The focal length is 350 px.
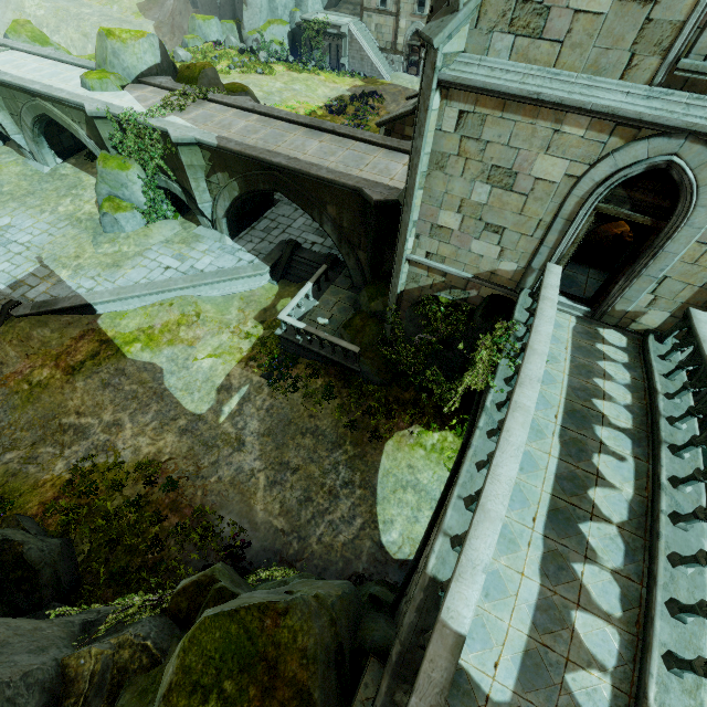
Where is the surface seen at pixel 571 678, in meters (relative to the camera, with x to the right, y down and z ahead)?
(3.12, 4.66, 5.06)

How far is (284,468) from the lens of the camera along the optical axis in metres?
12.9

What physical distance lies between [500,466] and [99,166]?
2197cm

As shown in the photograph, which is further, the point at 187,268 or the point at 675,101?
the point at 187,268

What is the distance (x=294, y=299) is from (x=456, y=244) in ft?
24.3

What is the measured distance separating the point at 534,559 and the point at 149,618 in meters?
6.96

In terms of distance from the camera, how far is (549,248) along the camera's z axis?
28.3 feet

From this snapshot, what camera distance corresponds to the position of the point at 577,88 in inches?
255

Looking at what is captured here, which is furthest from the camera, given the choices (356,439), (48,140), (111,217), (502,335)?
(48,140)

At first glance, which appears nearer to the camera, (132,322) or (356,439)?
(356,439)

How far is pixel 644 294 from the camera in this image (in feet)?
27.5

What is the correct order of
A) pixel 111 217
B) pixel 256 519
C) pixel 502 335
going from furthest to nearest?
pixel 111 217, pixel 256 519, pixel 502 335

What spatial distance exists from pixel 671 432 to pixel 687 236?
13.0 feet

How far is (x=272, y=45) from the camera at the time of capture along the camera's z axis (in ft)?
124

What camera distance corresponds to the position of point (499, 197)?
838 centimetres

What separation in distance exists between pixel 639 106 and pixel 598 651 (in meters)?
8.86

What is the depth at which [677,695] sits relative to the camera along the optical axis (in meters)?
4.71

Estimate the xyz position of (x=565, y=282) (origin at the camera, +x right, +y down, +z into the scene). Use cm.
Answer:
(604, -203, 1009)

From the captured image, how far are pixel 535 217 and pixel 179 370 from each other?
14.2 metres

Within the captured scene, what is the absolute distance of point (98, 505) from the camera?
1152 cm

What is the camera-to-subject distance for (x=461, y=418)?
529 inches

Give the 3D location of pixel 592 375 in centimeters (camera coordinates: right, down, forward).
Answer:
(544, 49, 804)

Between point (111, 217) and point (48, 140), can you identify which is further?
point (48, 140)
